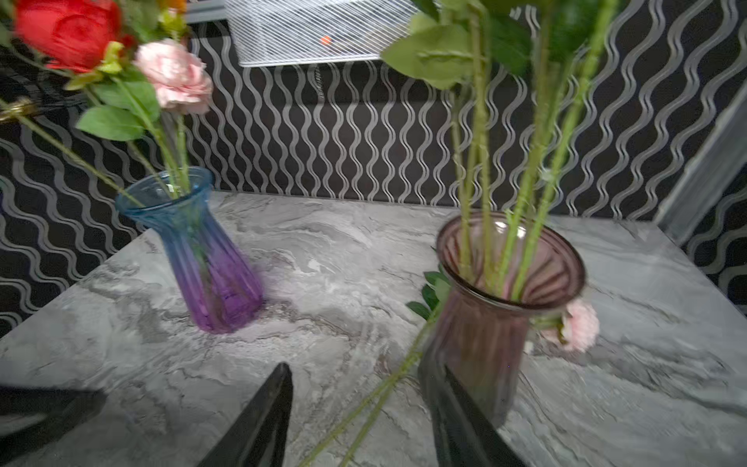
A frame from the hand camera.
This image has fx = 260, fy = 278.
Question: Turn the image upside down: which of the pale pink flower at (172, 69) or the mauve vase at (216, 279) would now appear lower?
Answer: the pale pink flower

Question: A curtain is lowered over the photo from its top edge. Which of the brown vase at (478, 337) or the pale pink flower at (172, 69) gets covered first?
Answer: the pale pink flower

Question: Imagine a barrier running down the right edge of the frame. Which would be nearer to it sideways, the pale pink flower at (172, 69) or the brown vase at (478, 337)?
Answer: the brown vase

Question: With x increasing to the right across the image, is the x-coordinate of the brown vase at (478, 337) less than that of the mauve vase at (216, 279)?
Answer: no

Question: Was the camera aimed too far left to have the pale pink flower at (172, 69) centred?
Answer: no

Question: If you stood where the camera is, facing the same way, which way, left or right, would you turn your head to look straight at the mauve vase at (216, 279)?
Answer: left

